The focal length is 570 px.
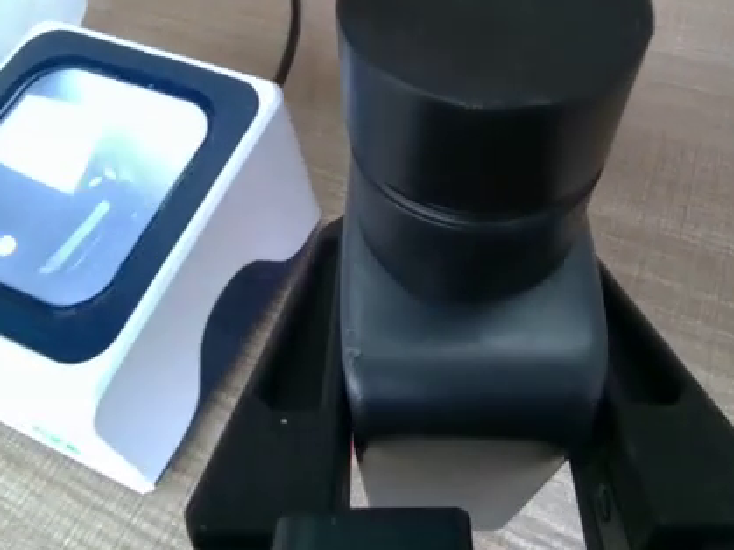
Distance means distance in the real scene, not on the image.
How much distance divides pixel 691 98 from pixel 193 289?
0.227 meters

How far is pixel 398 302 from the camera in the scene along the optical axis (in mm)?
76

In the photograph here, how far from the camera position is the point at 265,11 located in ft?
0.924

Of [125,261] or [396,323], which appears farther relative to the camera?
[125,261]

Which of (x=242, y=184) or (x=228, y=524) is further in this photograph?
(x=242, y=184)

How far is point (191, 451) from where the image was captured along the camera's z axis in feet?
0.581

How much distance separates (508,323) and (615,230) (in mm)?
159

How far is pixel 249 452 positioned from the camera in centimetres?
7.5

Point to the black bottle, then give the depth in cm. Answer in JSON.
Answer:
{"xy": [475, 214], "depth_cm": 6.1}

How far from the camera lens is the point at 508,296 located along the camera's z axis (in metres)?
0.075

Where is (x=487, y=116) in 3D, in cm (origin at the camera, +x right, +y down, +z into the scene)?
(1.1, -1.4, 5.0)

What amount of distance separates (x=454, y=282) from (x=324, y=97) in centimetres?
20.2

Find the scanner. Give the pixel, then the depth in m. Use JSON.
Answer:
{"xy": [63, 249], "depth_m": 0.149}

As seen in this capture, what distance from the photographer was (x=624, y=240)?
209 mm

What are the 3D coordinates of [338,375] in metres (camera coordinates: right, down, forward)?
(-0.004, 0.015, 0.087)

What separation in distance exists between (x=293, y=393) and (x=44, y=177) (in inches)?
4.74

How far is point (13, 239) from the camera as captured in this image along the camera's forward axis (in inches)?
6.01

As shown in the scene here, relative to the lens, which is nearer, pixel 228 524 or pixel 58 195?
pixel 228 524

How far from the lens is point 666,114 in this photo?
0.791 ft
